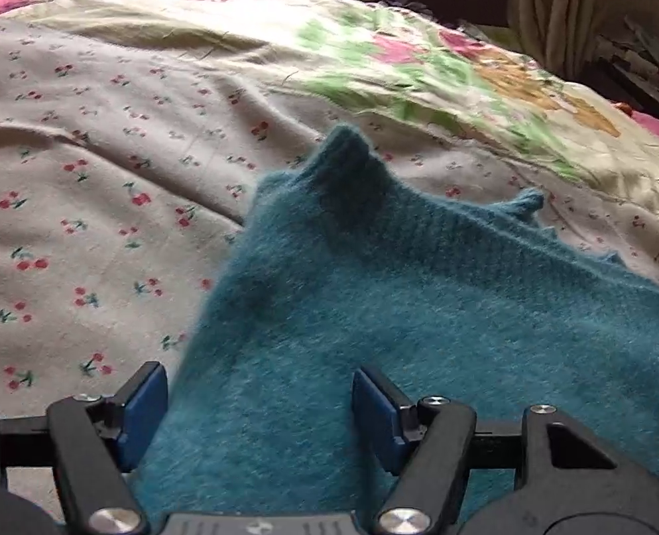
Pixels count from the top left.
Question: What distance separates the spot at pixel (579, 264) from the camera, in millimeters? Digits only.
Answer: 269

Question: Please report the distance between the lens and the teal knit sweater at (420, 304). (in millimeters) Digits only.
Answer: 212

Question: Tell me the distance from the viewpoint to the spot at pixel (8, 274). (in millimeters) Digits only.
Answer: 178

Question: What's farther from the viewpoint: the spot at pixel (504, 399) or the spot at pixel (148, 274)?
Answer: spot at pixel (148, 274)

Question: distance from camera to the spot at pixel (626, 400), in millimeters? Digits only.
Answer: 192

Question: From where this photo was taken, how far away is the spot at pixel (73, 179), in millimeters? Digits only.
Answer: 230

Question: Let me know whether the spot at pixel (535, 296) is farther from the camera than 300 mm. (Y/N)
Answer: N

